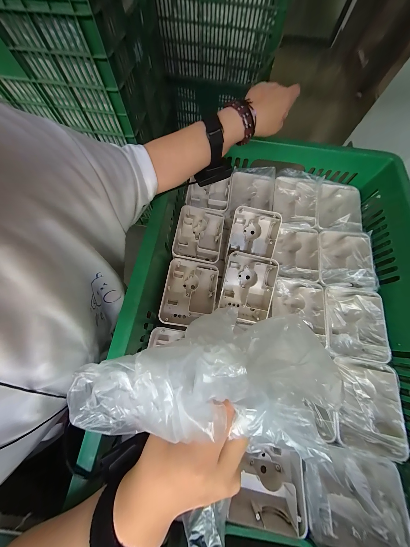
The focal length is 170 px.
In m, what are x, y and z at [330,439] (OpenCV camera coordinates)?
(0.189, 0.251, 0.262)

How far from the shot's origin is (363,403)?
0.276 metres

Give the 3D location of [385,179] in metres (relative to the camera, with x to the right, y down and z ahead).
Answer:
(0.392, -0.204, 0.376)

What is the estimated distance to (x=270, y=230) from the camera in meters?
0.383

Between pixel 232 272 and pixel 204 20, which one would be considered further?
pixel 204 20

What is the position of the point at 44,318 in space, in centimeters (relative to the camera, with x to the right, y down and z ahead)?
(-14.7, 4.1, 15.9)

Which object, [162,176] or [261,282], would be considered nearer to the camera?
[162,176]

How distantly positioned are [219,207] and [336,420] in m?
0.448

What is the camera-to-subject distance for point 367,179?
1.313 ft

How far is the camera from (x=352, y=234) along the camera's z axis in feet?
1.212

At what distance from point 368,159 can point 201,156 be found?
0.368 meters

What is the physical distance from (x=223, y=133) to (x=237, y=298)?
0.952 ft

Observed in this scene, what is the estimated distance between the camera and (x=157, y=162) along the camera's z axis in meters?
0.287

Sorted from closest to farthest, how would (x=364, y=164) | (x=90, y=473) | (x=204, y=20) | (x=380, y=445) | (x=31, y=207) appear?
(x=31, y=207)
(x=90, y=473)
(x=380, y=445)
(x=364, y=164)
(x=204, y=20)

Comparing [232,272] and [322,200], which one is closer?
[232,272]

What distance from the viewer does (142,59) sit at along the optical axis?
1.865 feet

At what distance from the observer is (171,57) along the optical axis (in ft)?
2.884

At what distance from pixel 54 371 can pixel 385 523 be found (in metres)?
0.441

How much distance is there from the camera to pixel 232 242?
395 mm

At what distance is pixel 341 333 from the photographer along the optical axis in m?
0.322

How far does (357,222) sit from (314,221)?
0.324 ft

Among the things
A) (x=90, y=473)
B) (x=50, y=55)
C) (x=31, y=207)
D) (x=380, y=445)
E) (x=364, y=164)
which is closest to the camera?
(x=31, y=207)

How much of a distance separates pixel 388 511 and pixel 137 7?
3.902 ft
